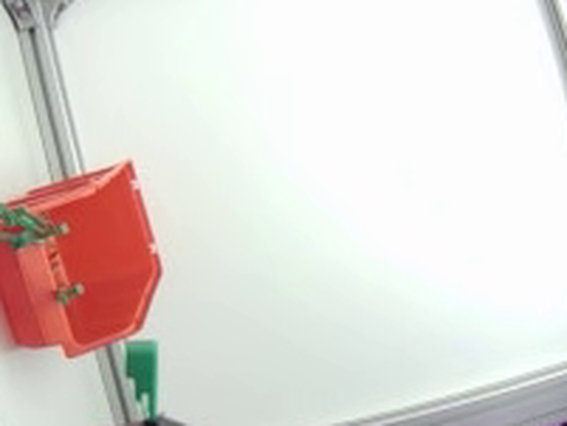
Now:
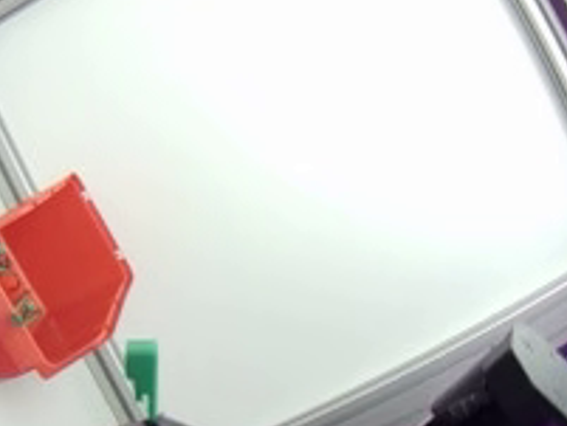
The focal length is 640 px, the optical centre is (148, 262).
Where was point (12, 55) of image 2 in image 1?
[91, 27]
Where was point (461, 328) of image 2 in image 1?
[452, 391]
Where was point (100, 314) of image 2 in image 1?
[129, 304]
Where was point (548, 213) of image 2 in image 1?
[558, 304]
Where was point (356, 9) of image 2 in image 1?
[430, 68]
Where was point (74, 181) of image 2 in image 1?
[128, 168]
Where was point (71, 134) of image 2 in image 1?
[129, 118]
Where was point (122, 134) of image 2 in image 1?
[179, 130]
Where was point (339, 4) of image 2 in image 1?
[415, 59]
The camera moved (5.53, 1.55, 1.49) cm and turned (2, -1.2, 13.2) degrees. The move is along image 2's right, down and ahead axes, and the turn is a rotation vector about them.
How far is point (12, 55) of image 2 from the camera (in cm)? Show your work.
In image 1: (91, 27)
Lens distortion: too large to triangulate
Depth ≈ 85.7 cm
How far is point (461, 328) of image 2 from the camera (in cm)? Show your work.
In image 1: (452, 391)
Lens distortion: too large to triangulate
Depth ≈ 78.6 cm
